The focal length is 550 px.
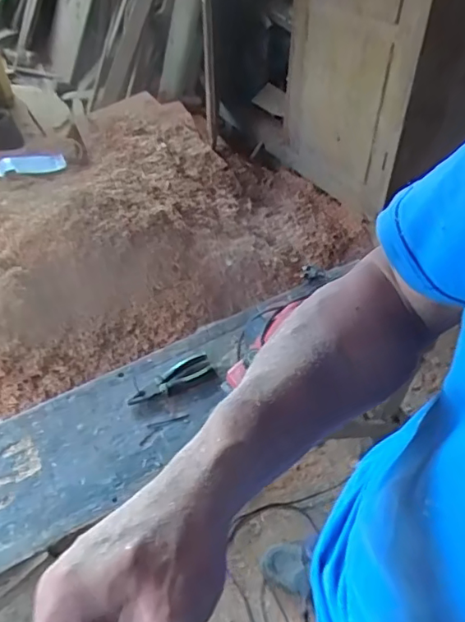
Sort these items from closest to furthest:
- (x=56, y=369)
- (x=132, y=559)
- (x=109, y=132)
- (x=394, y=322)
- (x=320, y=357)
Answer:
1. (x=132, y=559)
2. (x=320, y=357)
3. (x=394, y=322)
4. (x=56, y=369)
5. (x=109, y=132)

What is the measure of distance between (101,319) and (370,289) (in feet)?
3.766

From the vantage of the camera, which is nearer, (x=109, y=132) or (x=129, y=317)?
(x=129, y=317)

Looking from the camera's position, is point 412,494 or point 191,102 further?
point 191,102

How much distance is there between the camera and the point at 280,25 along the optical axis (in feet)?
6.456

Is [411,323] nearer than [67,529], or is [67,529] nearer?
[411,323]

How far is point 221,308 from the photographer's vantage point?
5.154ft

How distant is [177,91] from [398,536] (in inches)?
85.99

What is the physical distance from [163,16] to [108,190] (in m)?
0.757

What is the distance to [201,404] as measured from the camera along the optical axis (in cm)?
104.1

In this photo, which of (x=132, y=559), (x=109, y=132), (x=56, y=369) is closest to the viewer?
(x=132, y=559)

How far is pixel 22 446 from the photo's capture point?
0.992 metres

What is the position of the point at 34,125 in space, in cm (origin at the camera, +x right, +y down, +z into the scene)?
(-86.1, -80.7, 235.9)

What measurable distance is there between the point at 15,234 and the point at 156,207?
39.7 centimetres

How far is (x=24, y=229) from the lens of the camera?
146.1 centimetres

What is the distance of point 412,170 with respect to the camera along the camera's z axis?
174.2 cm

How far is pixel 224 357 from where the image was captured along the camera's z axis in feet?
3.615

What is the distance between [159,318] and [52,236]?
355 millimetres

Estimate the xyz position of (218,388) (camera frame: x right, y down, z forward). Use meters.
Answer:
(-0.028, 0.152, 1.067)

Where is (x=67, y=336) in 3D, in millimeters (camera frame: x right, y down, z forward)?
(-427, 67, 1408)

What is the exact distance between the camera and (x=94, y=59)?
7.789 feet

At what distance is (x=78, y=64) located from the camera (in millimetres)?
2455

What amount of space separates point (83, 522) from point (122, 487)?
0.269 ft
